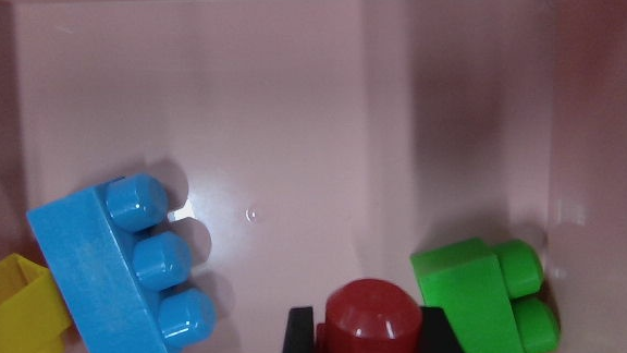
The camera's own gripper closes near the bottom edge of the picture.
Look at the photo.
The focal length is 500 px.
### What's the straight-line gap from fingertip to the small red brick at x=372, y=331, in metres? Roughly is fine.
The gap is 0.04 metres.

